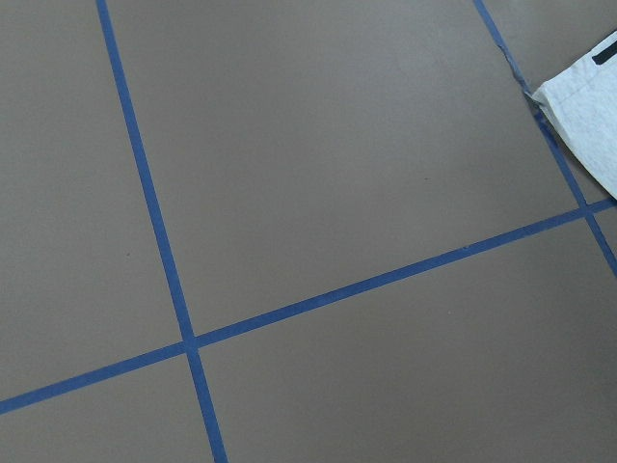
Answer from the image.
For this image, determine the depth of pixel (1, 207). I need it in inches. 15.9 in
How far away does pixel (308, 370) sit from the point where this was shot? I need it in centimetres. 38.7 cm
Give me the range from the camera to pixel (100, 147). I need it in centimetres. 42.7 cm
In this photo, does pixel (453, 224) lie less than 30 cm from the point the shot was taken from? nope
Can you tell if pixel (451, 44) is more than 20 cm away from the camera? yep
